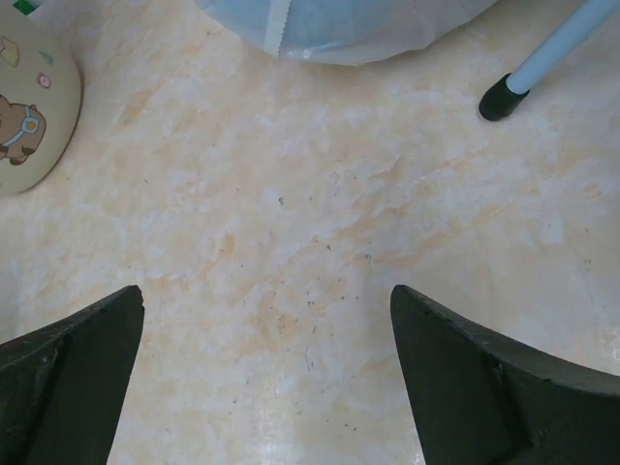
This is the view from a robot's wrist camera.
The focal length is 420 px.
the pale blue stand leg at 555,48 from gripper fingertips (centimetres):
19.0
